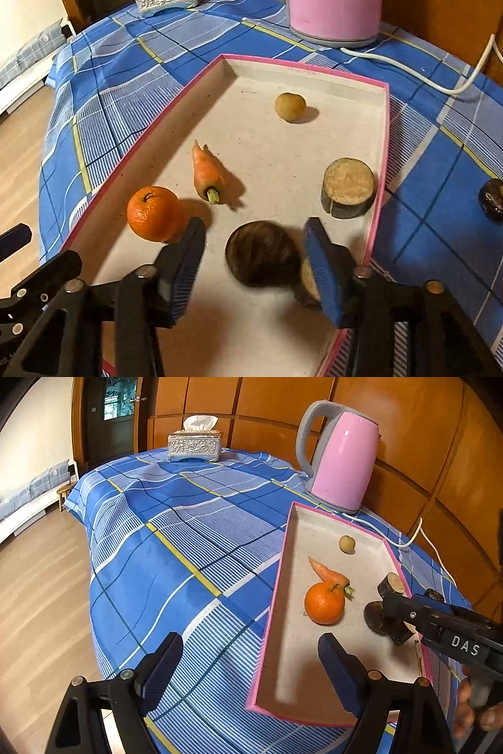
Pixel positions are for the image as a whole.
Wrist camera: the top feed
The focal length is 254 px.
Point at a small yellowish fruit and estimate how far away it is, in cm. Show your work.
Position in the image: (290, 107)
Edge pixels: (274, 107), (306, 107)
Size in the image = 306 - 274 = 32 px
True size ≈ 2.8 cm
Distance = focal length * true size / size in the image = 254 * 2.8 / 32 = 22.2 cm
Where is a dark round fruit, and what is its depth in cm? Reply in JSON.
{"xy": [262, 252], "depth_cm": 13.2}
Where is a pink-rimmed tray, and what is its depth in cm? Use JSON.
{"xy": [381, 156], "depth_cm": 16.4}
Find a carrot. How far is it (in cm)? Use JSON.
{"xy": [207, 174], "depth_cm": 17.6}
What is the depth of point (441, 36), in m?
0.306
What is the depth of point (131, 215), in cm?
14.9
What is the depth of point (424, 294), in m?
0.059
